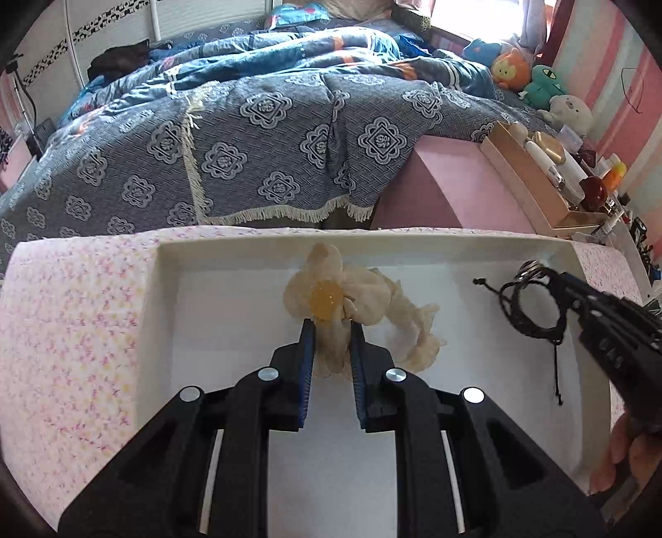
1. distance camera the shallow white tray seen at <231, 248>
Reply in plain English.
From the viewpoint of this photo, the shallow white tray seen at <231, 248> is 12.9 cm away.
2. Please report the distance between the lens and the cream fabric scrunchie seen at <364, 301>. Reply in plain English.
The distance from the camera to the cream fabric scrunchie seen at <364, 301> is 12.2 cm.
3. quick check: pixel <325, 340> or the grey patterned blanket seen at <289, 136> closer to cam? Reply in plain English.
Of pixel <325, 340> and the grey patterned blanket seen at <289, 136>, the shallower in depth is pixel <325, 340>.
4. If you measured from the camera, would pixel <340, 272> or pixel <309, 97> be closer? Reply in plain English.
Comparing pixel <340, 272> and pixel <309, 97>, the smaller distance from the camera belongs to pixel <340, 272>.
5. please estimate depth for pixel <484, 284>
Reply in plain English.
Measured from the camera, pixel <484, 284> is 16.2 cm away.
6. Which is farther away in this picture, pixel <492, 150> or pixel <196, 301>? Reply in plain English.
As for pixel <492, 150> and pixel <196, 301>, the farther away is pixel <492, 150>.
